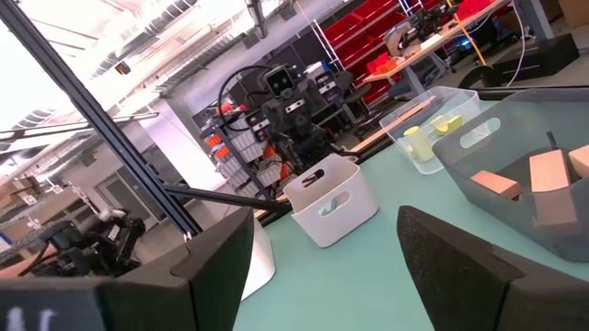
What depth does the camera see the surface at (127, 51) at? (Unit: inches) 144.9 inches
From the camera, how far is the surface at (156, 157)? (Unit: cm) 470.3 centimeters
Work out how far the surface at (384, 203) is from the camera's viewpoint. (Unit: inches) 19.4 inches
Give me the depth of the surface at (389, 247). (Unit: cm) 39.0 centimeters
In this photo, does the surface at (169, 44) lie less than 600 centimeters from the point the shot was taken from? yes
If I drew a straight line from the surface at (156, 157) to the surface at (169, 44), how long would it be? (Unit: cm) 172.3 centimeters
